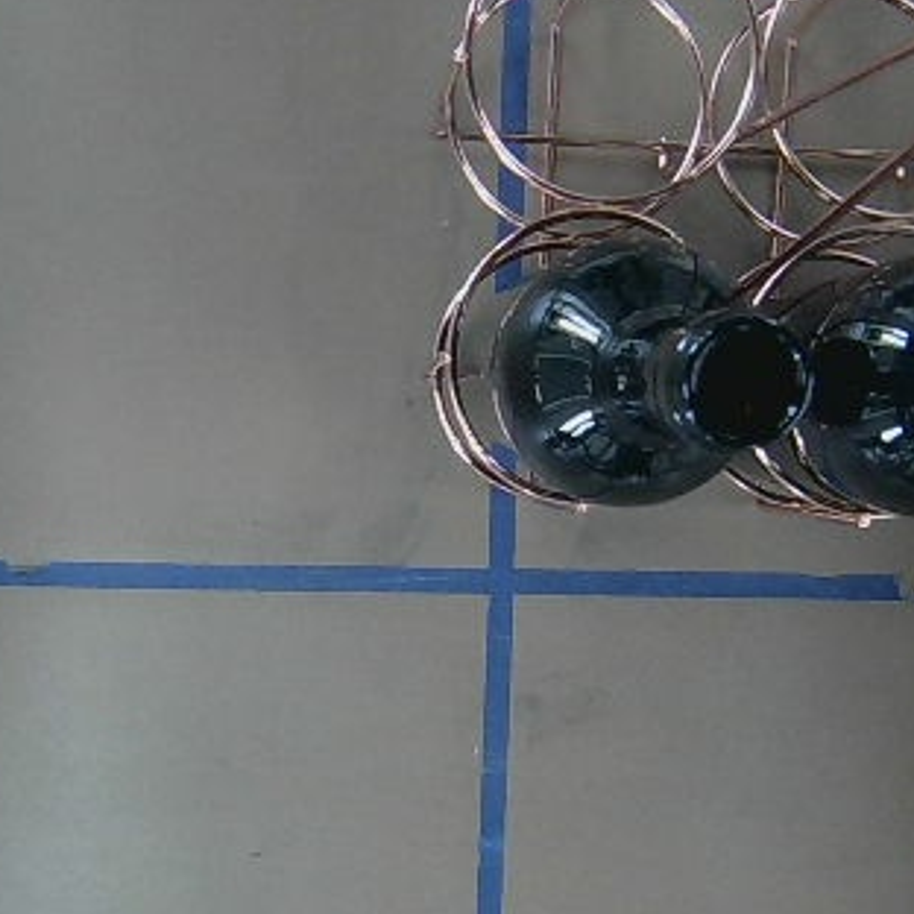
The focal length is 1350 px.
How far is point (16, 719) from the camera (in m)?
0.521
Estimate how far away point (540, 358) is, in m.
0.345
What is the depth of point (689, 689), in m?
0.520
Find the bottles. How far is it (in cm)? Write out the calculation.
Position in the image: (625, 376)
Edges: (587, 257), (699, 482)
Size in pixels = √((699 - 587)² + (482 - 257)²) = 251 px
Physical size ≈ 6.5 cm
Depth = focal length · physical size / size in pixels = 1350 · 6.5 / 251 = 35.0 cm
